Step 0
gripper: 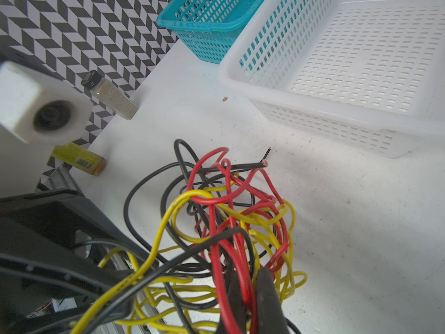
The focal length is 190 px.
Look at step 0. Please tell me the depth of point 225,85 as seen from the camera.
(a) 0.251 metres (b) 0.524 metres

a

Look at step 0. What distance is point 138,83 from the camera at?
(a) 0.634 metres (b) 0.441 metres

a

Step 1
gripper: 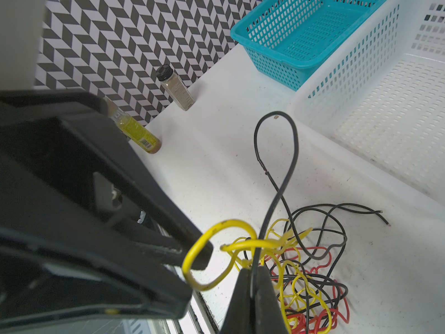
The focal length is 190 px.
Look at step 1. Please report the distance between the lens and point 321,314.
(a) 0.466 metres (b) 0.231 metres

b

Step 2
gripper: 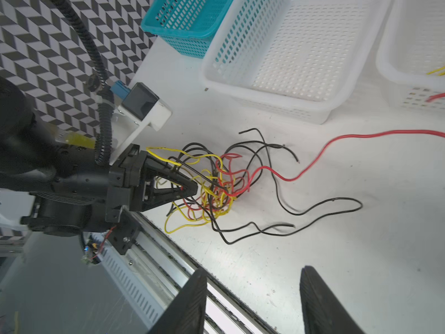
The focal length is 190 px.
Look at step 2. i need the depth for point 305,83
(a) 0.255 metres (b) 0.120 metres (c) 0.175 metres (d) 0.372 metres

d

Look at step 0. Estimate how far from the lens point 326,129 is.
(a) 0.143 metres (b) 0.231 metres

b

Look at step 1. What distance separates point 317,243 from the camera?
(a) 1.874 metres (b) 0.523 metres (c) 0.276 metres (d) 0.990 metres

c

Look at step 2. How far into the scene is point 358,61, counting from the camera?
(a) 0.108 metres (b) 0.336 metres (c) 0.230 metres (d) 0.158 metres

c

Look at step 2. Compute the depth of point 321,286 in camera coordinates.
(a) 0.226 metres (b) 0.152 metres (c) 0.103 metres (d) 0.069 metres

d

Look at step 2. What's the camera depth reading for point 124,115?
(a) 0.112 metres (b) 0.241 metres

b

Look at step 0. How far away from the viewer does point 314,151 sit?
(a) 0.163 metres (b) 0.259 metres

b

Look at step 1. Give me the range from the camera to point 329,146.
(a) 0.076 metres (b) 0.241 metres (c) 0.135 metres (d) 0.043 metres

b

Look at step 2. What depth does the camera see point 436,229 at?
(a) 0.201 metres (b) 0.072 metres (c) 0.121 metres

a

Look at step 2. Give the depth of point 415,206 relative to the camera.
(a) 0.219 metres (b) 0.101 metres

a

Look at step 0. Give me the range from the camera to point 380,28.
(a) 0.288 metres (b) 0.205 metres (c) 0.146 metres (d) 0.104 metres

a

